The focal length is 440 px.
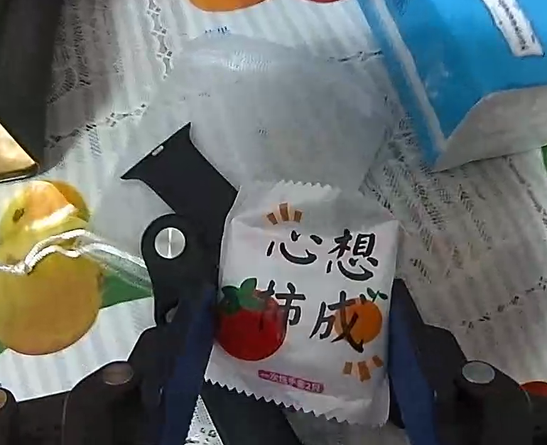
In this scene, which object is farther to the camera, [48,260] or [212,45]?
[212,45]

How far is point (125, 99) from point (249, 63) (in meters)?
0.053

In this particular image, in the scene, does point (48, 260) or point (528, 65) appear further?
point (48, 260)

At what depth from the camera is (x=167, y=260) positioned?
14.0cm

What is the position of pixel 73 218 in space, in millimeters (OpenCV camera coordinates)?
(-73, 0, 147)

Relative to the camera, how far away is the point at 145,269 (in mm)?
143

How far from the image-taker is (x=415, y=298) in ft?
0.474

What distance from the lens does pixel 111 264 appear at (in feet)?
0.469

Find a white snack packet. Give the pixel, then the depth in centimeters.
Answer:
(303, 311), 11.3 centimeters

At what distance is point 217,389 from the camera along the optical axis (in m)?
0.130

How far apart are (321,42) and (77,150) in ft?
0.371

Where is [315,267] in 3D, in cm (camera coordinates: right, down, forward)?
(1.1, 1.2, 11.4)

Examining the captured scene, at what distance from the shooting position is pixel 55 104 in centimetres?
16.1

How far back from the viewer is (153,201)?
5.95 inches

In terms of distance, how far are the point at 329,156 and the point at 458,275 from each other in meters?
0.065

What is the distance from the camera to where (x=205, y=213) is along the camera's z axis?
14.9 centimetres

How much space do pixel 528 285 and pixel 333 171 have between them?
0.293 feet

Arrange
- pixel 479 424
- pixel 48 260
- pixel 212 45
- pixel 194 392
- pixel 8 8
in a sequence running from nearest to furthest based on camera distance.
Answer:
pixel 479 424 < pixel 194 392 < pixel 8 8 < pixel 48 260 < pixel 212 45
